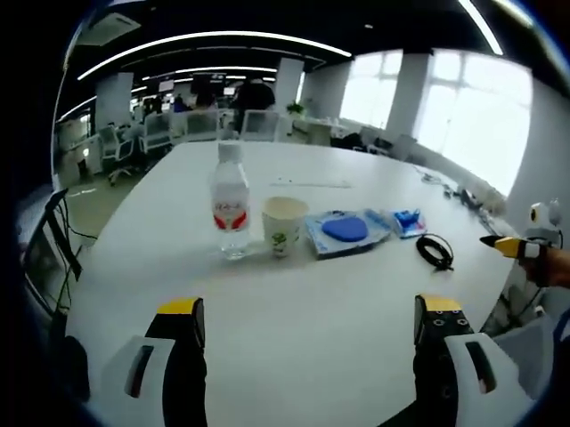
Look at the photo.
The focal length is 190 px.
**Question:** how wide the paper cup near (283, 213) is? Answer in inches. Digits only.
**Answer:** 2.3

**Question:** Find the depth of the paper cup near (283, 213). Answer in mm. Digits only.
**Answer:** 290

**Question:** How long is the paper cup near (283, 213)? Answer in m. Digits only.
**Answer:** 0.093

